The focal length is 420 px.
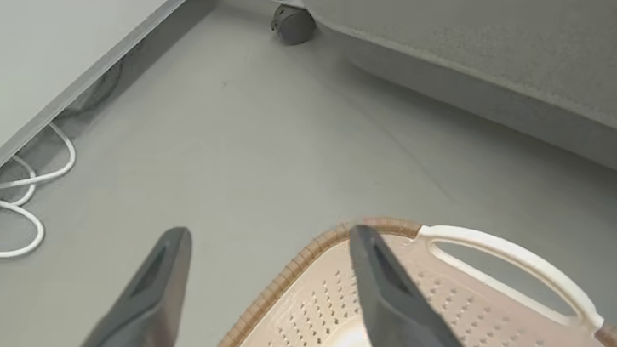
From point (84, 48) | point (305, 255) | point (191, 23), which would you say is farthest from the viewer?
point (191, 23)

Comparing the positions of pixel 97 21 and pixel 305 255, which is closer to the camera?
pixel 305 255

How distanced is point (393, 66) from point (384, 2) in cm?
8.4

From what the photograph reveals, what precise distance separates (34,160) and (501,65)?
59.3 cm

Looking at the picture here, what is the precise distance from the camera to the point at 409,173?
497 mm

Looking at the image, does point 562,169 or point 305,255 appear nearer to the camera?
point 305,255

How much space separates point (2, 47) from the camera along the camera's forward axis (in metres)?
0.45

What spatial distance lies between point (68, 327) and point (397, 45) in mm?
463

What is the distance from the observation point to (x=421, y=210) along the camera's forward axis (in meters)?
0.47

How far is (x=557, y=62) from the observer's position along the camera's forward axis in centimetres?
35.3

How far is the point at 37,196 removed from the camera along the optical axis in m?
0.53

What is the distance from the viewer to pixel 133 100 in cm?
61.7

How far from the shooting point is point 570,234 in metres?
0.43

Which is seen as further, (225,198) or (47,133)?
(47,133)

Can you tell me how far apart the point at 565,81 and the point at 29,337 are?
58.2 centimetres

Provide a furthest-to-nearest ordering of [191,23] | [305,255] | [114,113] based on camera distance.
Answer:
[191,23], [114,113], [305,255]

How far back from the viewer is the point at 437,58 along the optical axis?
423 mm

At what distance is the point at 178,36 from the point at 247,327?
574mm

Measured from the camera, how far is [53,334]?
16.48 inches

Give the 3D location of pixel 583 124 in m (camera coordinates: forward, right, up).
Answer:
(0.383, 0.244, 0.043)

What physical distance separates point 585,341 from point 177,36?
26.46 inches

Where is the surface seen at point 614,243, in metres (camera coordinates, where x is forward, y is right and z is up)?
(0.418, 0.303, -0.070)

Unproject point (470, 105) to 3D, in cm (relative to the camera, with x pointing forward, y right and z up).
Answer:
(46.3, 17.3, 7.3)
